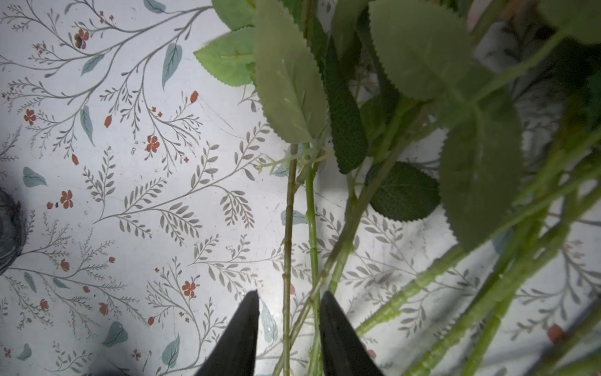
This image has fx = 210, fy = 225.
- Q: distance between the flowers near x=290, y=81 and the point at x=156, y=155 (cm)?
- 13.4 centimetres
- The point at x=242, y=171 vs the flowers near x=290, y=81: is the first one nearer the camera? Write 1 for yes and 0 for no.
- 0
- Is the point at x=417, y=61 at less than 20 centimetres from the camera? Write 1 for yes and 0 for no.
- 1
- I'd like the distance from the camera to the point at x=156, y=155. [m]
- 0.167 metres
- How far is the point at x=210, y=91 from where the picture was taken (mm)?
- 153 millimetres
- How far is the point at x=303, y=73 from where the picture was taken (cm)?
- 8.9 centimetres
